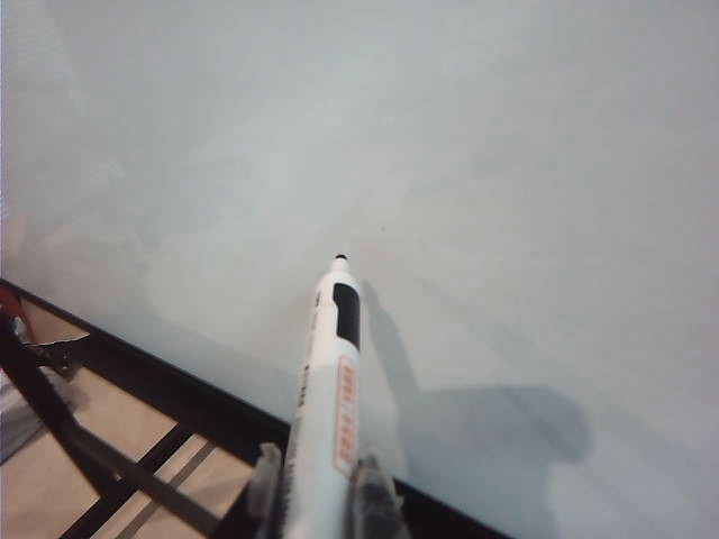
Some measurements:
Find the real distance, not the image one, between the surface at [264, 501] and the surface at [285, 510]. 0.7 cm.
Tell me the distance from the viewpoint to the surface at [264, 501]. 8.3 cm.
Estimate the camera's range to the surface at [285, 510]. 8.9 cm.
